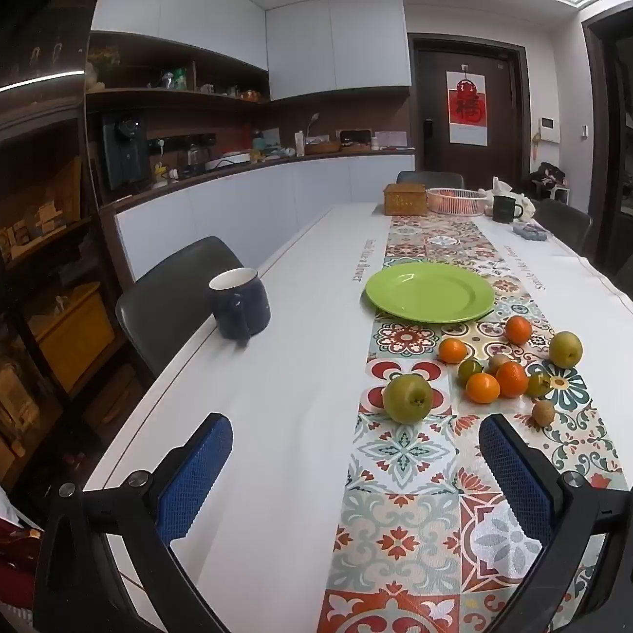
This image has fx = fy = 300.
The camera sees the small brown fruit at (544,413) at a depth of 253 millimetres.
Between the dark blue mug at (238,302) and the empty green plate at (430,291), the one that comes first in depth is the dark blue mug.
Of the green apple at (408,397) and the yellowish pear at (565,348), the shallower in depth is the green apple.
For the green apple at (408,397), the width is 49 millimetres.
